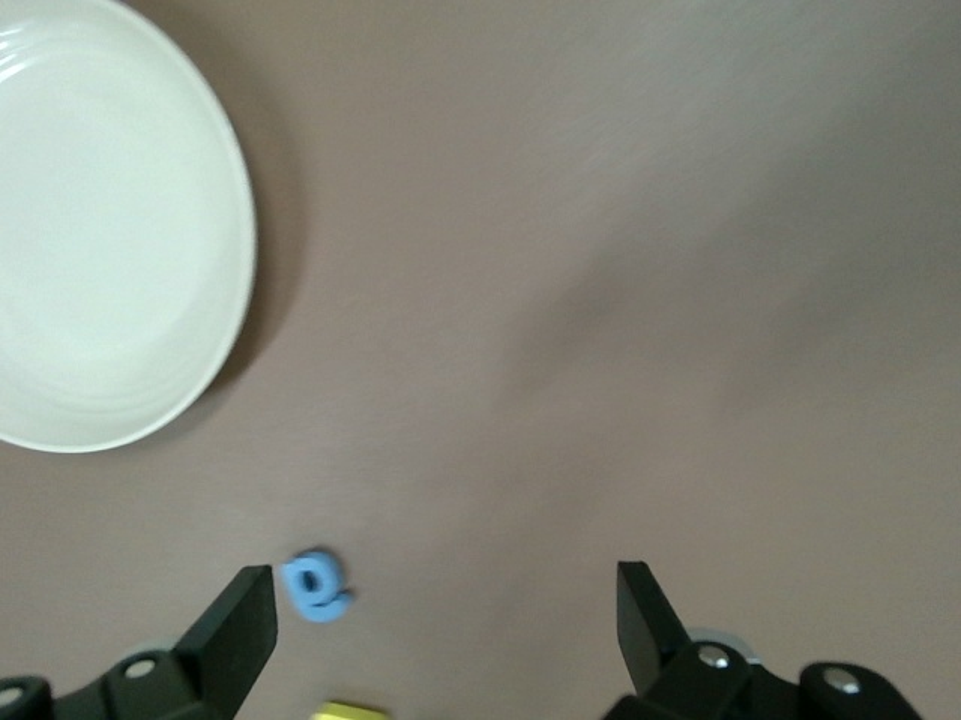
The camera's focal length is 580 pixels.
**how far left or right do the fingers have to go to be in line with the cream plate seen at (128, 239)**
Left: 6.0 in

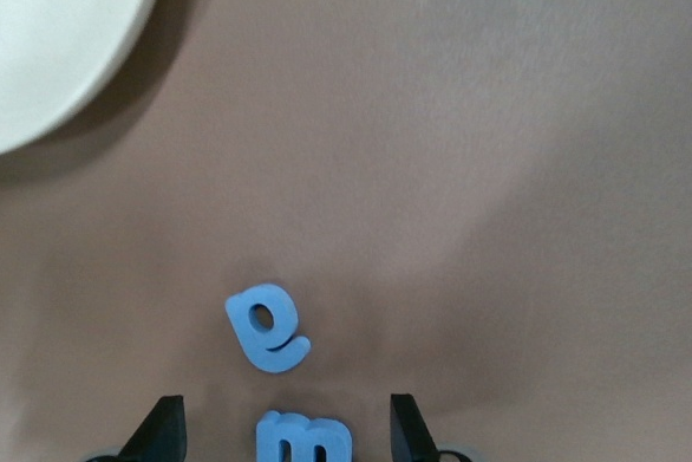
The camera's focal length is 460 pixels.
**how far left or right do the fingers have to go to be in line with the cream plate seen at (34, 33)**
Left: 4.1 in

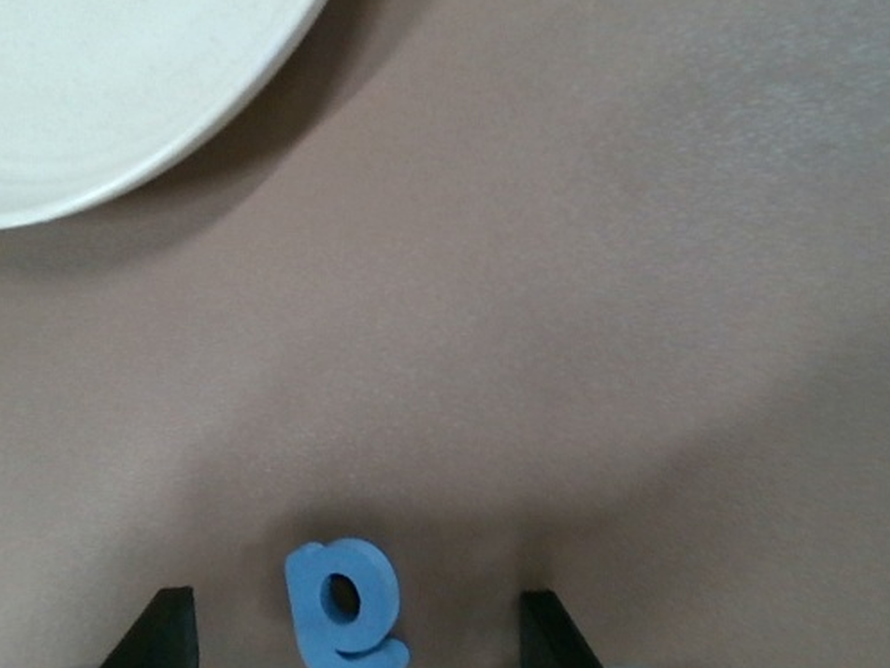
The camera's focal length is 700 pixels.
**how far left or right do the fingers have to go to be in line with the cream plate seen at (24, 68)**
Left: 3.4 in

